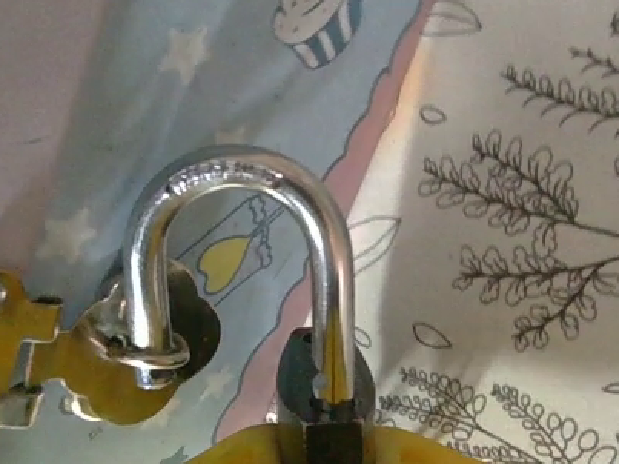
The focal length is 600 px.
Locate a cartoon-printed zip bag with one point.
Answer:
(54, 53)

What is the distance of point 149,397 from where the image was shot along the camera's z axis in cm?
10.3

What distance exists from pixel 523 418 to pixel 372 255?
36mm

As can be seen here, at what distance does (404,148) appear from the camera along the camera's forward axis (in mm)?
104

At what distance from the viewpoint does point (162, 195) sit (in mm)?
82

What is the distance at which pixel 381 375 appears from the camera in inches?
4.14

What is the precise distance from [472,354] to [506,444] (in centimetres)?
1.5

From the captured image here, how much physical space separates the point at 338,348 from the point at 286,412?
0.012m

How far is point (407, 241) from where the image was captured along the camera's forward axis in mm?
103

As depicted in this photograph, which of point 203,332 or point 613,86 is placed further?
point 203,332

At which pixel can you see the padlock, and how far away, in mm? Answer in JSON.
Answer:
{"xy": [338, 298], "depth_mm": 83}

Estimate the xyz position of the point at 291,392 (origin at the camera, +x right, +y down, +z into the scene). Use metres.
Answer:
(-0.003, 0.023, 0.085)

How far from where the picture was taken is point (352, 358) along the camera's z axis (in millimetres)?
85

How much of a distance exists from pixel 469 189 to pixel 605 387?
36mm

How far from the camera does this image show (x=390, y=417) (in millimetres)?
104

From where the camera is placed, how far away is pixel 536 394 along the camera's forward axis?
91 mm

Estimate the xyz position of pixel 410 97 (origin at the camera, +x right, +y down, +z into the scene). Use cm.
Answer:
(1.7, -2.3, 10.3)
